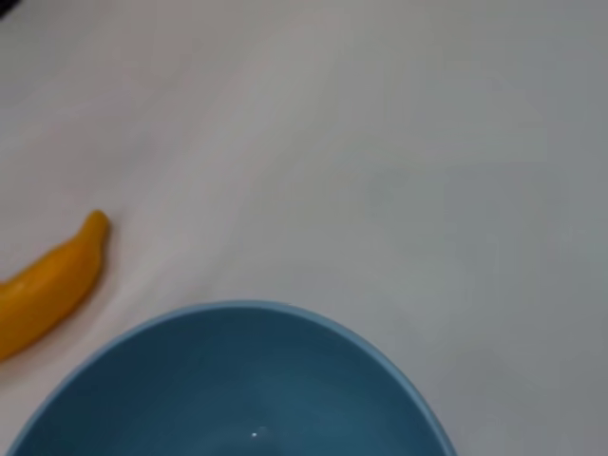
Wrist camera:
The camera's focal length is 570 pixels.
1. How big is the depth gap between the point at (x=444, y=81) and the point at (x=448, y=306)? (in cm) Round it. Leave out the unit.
9
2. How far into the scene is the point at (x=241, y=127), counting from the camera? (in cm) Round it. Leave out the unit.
38
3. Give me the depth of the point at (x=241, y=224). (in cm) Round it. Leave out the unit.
32
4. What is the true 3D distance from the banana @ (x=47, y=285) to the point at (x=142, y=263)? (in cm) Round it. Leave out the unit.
5
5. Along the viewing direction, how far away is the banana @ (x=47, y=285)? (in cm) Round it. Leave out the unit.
31
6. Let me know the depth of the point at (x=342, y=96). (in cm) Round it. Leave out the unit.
37
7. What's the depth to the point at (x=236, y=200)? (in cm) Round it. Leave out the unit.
34
